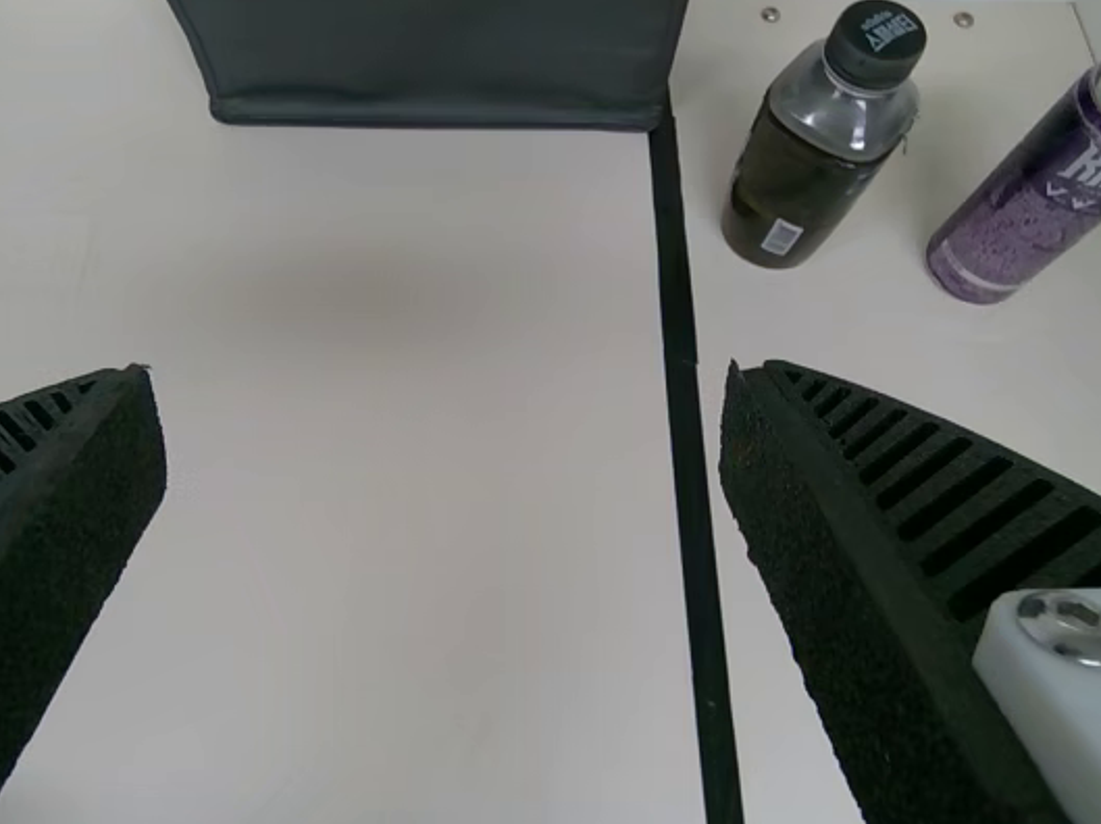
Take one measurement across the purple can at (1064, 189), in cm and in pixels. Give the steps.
Physical span ≈ 5.6 cm
Edge pixels: (1025, 137), (1093, 226)
Apparent span = √((1093 - 1025)² + (226 - 137)²) = 112 px
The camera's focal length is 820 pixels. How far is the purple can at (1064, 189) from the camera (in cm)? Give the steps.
Distance from the camera = focal length × physical span / apparent span = 820 × 5.6 / 112 = 41.0 cm
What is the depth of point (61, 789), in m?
0.375
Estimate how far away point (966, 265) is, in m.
0.472
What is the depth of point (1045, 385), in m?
0.473
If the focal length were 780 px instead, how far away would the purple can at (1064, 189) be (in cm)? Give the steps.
Distance from the camera = focal length × physical span / apparent span = 780 × 5.6 / 112 = 39.0 cm
